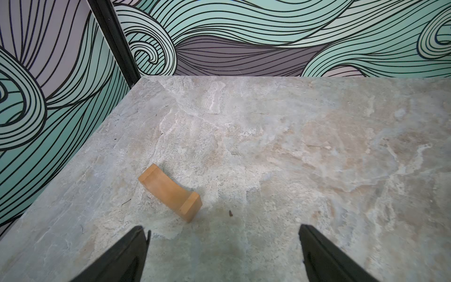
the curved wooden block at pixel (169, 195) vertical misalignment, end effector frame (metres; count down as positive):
0.045
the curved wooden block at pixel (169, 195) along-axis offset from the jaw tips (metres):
0.077
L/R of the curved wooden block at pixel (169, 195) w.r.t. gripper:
left
